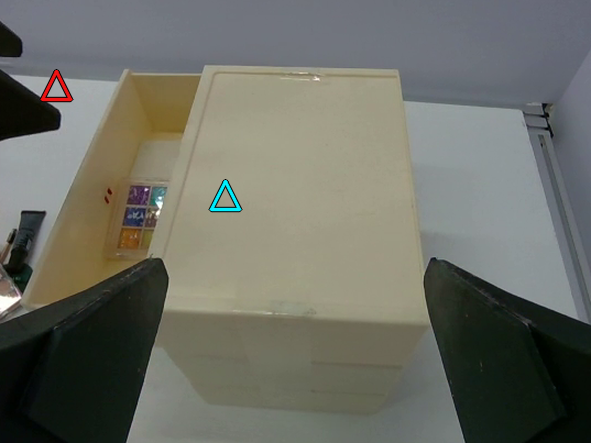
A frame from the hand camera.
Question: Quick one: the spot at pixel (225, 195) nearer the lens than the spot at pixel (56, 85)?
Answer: yes

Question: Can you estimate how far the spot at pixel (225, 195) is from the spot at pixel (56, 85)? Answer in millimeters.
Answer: 603 mm

